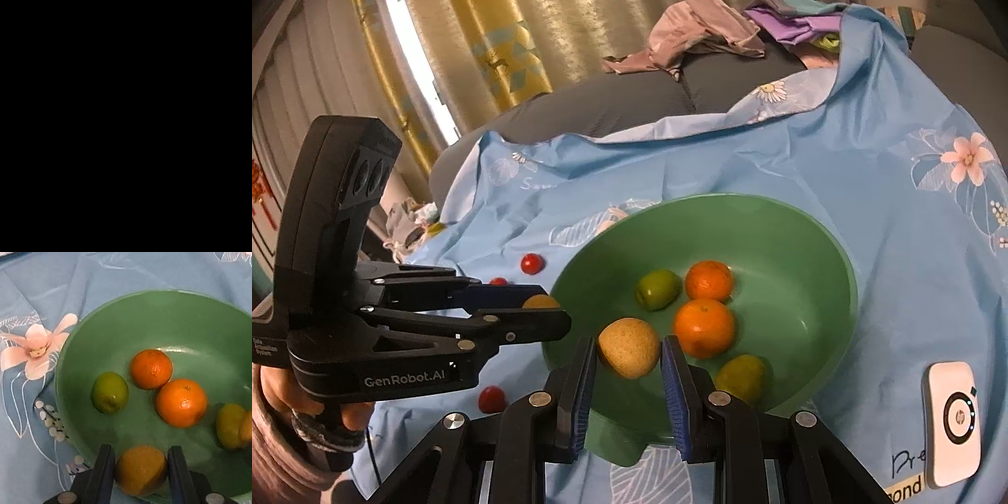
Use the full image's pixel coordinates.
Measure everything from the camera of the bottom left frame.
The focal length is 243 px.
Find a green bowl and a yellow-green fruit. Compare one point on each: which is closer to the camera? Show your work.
Green bowl: pixel (222, 323), depth ≈ 24.3 cm
Yellow-green fruit: pixel (228, 426), depth ≈ 20.4 cm
Compare the depths: 20.4 < 24.3
Answer: yellow-green fruit
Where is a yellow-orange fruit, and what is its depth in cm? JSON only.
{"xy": [140, 470], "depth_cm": 10.4}
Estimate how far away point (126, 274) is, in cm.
37.7
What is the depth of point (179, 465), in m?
0.10
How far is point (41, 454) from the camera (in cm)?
20.6
